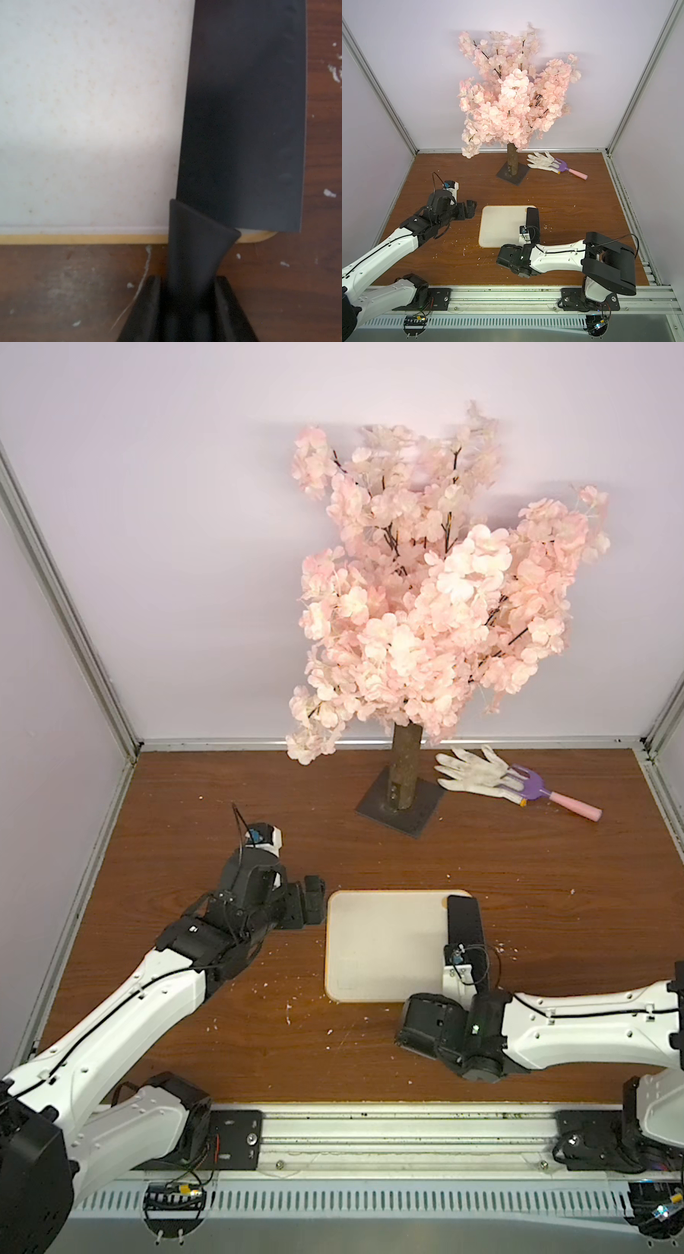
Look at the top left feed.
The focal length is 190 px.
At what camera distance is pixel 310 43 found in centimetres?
11.5

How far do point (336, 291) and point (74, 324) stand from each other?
140 millimetres

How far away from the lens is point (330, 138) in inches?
4.30

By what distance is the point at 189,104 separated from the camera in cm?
10.5

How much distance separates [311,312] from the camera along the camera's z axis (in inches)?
3.95

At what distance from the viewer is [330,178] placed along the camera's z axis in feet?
0.351

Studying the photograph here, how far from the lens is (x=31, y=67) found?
0.108 meters

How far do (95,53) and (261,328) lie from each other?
16.7 cm

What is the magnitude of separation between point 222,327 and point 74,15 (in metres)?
0.157

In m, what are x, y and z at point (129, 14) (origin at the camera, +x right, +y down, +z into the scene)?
(-0.024, -0.084, 0.112)

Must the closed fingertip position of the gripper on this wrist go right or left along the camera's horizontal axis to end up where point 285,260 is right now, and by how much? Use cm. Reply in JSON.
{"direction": "right", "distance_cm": 5.9}

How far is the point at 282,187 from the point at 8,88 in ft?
0.518

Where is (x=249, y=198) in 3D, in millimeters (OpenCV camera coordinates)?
(42, 13, 101)

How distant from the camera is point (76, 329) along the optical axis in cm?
9.9

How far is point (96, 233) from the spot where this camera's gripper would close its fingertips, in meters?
0.047

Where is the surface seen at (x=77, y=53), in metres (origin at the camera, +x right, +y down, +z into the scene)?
(-0.052, -0.062, 0.109)

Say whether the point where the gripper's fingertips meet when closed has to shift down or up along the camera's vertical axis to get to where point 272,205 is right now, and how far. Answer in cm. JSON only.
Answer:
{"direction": "up", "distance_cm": 3.4}

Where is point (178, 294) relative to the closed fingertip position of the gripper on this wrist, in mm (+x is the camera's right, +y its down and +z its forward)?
(0, -2, -14)

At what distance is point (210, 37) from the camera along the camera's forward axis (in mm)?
108

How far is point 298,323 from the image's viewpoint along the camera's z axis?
10.0cm

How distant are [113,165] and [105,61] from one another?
0.182 feet

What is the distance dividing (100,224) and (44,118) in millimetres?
62
